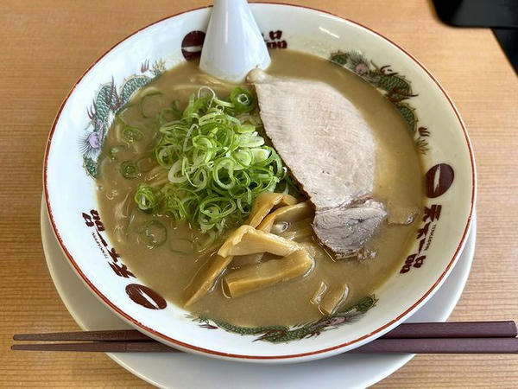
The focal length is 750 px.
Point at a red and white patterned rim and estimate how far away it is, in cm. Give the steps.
Position in the image: (236, 355)
Edges: (50, 213), (468, 224)
Size in the image = √((468 − 50)² + (224 − 213)²) = 418 px
True size ≈ 17.3 cm
Depth = focal length × true size ÷ size in the image = 750 × 17.3 ÷ 418 = 31.0 cm
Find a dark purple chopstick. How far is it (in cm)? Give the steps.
Position in the image: (453, 329)
Edges: (382, 336), (515, 328)
Size in the image = √((515 − 382)² + (336 − 328)²) = 133 px
True size ≈ 5.8 cm
Depth = focal length × true size ÷ size in the image = 750 × 5.8 ÷ 133 = 32.7 cm
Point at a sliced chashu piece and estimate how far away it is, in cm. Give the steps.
Position in the image: (325, 156)
Edges: (255, 69), (366, 240)
Size in the image = √((366 − 255)² + (240 − 69)²) = 204 px
True size ≈ 10.9 cm
Depth = focal length × true size ÷ size in the image = 750 × 10.9 ÷ 204 = 40.1 cm
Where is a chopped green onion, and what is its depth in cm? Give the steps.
Position in the image: (211, 162)
Edges: (174, 220), (252, 95)
Size in the image = √((252 − 174)² + (220 − 95)²) = 147 px
True size ≈ 7.4 cm
Depth = focal length × true size ÷ size in the image = 750 × 7.4 ÷ 147 = 37.8 cm
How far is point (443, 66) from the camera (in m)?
0.48
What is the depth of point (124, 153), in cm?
40.1
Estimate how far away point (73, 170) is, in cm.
36.9
